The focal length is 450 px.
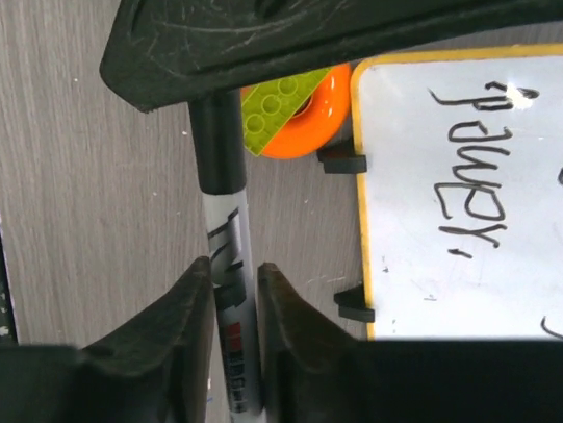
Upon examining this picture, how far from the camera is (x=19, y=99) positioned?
0.269 metres

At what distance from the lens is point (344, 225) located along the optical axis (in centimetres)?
38.8

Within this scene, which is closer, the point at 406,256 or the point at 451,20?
the point at 451,20

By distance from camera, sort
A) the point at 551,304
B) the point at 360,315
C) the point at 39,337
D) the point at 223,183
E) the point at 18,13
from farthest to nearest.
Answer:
the point at 360,315 > the point at 39,337 > the point at 551,304 > the point at 18,13 > the point at 223,183

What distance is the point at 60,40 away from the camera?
0.866ft

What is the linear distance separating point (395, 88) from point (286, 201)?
0.118 meters

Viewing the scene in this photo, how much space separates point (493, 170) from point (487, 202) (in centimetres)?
2.3

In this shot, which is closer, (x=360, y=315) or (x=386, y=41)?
(x=386, y=41)

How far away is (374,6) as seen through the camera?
6.8cm

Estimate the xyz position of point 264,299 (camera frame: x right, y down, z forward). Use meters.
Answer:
(-0.004, 0.021, 0.109)

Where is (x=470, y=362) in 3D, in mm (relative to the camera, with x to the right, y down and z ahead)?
(14, 11, 35)

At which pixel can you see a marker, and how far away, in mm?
[228,245], 103 mm

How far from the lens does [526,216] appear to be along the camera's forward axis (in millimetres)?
293

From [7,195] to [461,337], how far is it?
352 millimetres

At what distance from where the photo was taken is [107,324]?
0.353 m

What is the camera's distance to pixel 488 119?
27.8cm

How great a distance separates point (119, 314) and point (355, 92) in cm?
24.8

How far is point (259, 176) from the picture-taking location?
13.54 inches
